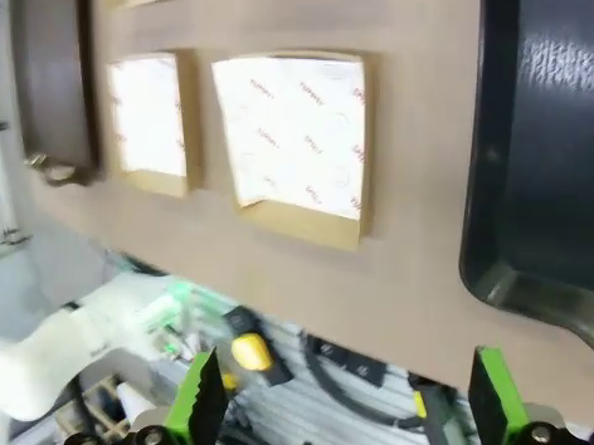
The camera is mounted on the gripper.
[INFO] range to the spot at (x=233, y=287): 49.9 cm
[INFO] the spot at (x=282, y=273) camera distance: 44.4 cm
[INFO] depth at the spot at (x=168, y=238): 54.7 cm
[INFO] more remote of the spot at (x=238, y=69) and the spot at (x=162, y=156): the spot at (x=162, y=156)
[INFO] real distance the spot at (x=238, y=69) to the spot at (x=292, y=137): 7.2 cm
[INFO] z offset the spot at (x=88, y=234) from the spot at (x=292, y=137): 31.4 cm
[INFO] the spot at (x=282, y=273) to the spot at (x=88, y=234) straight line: 40.9 cm
